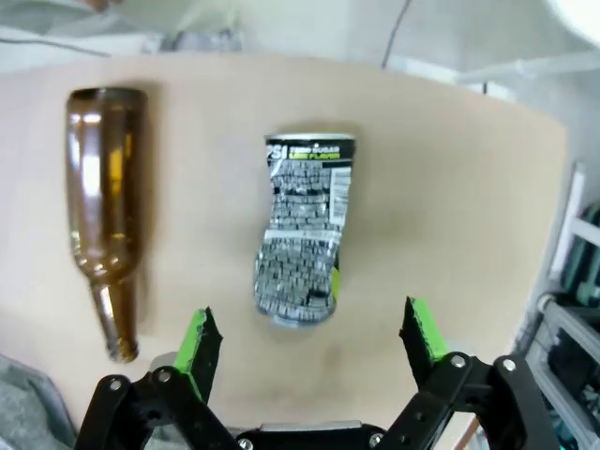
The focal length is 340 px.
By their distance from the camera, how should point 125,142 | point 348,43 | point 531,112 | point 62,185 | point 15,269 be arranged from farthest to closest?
point 348,43, point 15,269, point 62,185, point 531,112, point 125,142

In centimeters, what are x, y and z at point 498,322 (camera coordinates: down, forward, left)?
(7.6, 24.8, -16.6)

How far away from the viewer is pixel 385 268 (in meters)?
0.234

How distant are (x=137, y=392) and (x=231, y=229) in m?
0.144

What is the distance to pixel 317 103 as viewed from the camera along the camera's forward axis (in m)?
0.204

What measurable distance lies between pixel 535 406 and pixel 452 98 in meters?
0.189

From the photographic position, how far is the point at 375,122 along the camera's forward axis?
0.206 metres

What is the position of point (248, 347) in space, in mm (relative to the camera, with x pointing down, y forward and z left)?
(90, 257, 40)

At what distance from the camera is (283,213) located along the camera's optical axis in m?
0.178

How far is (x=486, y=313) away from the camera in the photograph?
245 mm

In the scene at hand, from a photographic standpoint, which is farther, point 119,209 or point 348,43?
point 348,43

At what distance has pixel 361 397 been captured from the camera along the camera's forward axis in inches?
10.73

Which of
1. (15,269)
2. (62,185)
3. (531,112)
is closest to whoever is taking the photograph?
(531,112)

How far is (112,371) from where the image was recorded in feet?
0.902

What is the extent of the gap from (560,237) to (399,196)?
1.338 meters

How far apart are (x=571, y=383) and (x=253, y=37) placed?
1.707 meters

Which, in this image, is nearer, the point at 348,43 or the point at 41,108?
the point at 41,108

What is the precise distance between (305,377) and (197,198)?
0.166 meters

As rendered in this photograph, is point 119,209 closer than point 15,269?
Yes

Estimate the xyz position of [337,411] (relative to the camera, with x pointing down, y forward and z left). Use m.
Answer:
(0.160, 0.279, -0.033)

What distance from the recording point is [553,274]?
115.2cm

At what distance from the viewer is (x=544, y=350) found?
3.608 feet

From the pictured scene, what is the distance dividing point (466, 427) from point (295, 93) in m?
0.351
